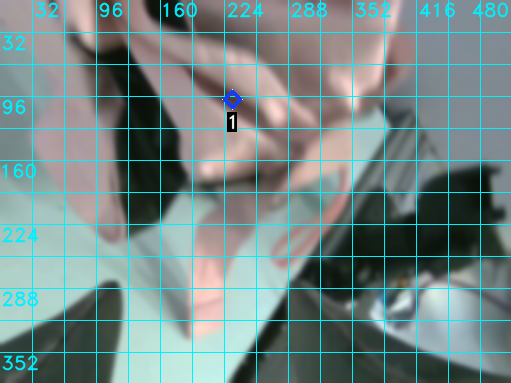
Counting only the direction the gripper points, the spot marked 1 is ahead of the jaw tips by 6.4 cm.
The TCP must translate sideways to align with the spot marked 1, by 1.1 cm to the right.
